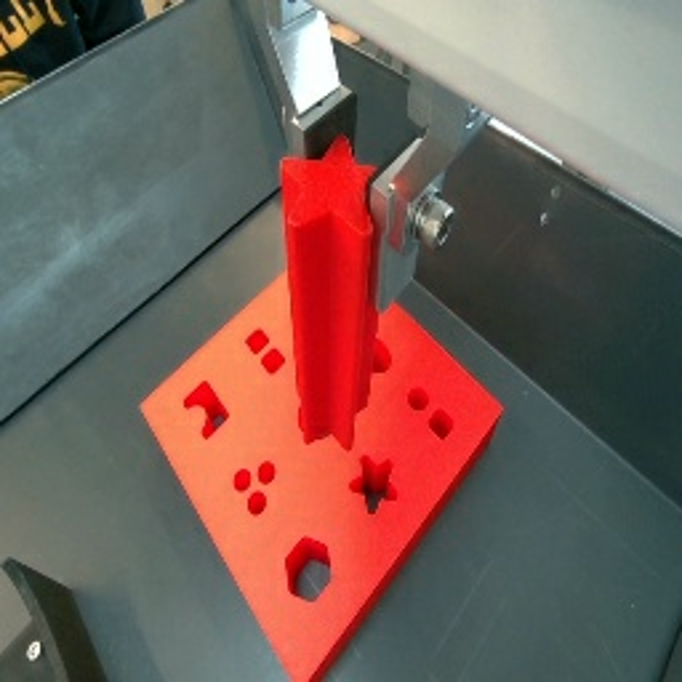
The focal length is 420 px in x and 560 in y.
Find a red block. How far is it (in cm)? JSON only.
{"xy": [270, 502], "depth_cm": 33.2}
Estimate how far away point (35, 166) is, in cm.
45.0
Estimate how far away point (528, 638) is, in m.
0.322
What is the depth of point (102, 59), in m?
0.481
